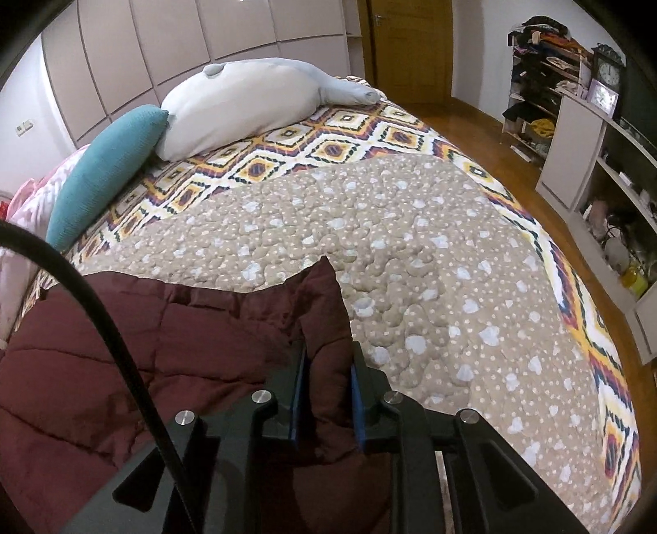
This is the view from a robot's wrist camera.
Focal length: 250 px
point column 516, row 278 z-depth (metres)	0.170
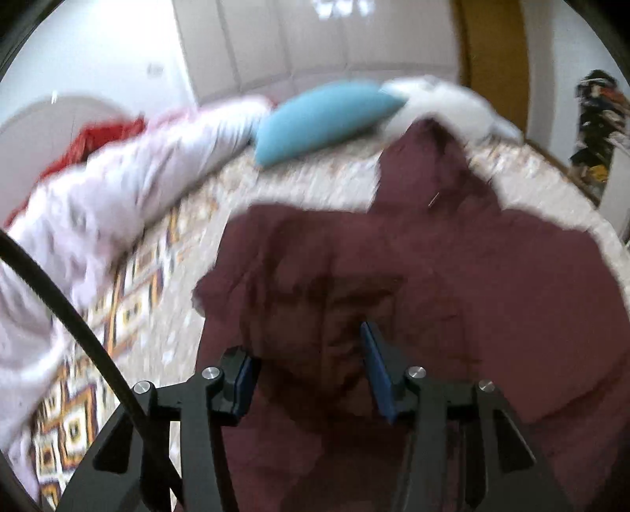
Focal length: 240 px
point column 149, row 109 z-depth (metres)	1.095
